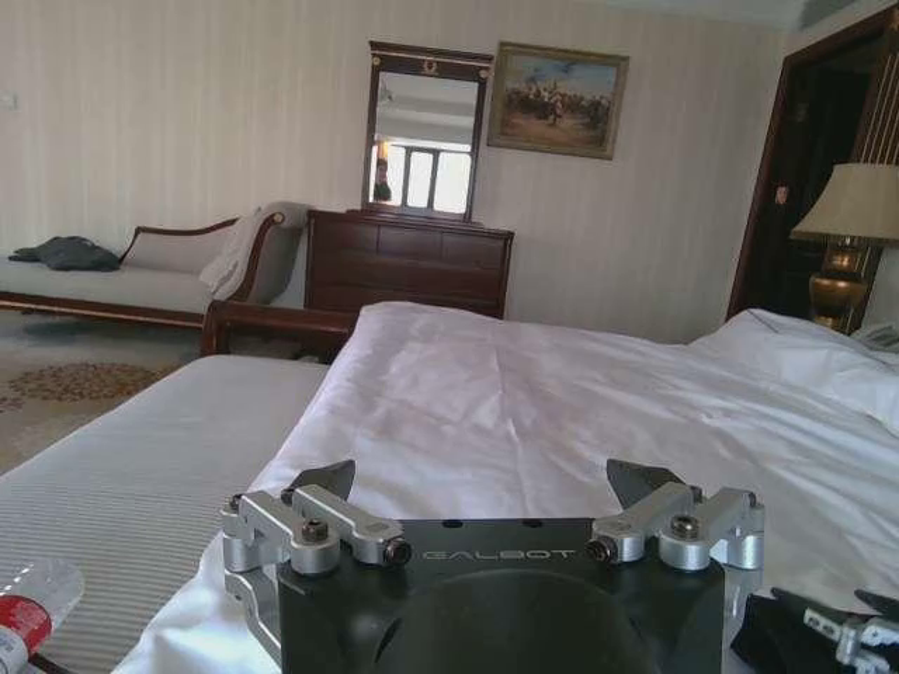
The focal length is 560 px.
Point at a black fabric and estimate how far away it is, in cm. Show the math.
Location: (63, 253)
Edge pixels: (14, 253), (113, 253)
Size in the image = 113 - 14 = 99 px
Actual size ≈ 54.9 cm
Distance from the camera = focal length × actual size / size in the image = 560 × 54.9 / 99 = 310.5 cm
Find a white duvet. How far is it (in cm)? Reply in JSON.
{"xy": [467, 414], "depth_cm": 85.3}
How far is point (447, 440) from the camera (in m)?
0.73
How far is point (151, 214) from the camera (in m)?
3.51
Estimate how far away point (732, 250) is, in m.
3.63
